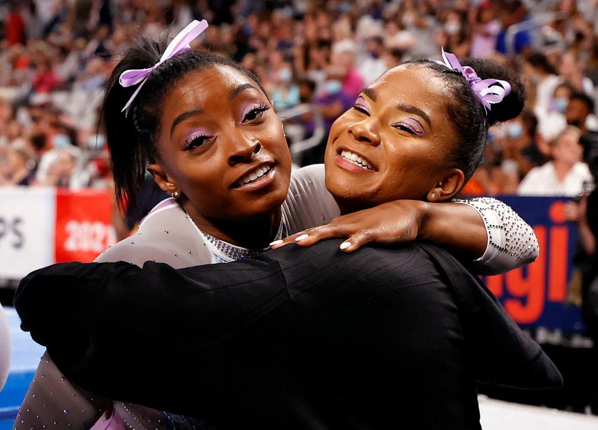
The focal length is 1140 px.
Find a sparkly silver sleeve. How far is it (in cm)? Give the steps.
Pixel: (503, 237)
Edge pixels: (485, 197), (516, 267)
Apparent size = sqrt((516 - 485)^2 + (267 - 197)^2) = 77 px
Physical size ≈ 8.8 cm
Depth = focal length * physical size / apparent size = 1140 * 8.8 / 77 = 130.3 cm
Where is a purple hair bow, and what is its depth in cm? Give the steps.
Pixel: (168, 54)
Edge pixels: (122, 110), (204, 19)
Apparent size = sqrt((204 - 122)^2 + (110 - 19)^2) = 122 px
Physical size ≈ 15.0 cm
Depth = focal length * physical size / apparent size = 1140 * 15.0 / 122 = 140.2 cm
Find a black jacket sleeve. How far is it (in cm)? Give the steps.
Pixel: (164, 332)
Edge pixels: (18, 311), (283, 347)
Apparent size = sqrt((283 - 18)^2 + (347 - 311)^2) = 267 px
Physical size ≈ 25.6 cm
Depth = focal length * physical size / apparent size = 1140 * 25.6 / 267 = 109.3 cm
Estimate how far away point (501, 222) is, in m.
1.302
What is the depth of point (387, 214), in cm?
118.2
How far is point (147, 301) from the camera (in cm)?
107.9
